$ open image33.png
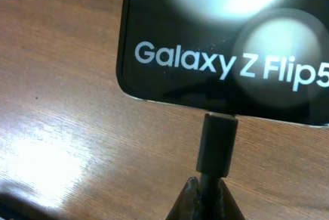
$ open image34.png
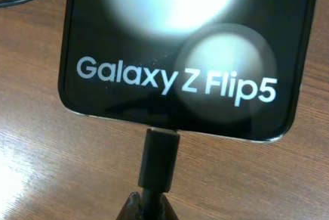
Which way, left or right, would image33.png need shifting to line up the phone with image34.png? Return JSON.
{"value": "left"}
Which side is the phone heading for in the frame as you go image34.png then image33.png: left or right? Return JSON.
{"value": "right"}
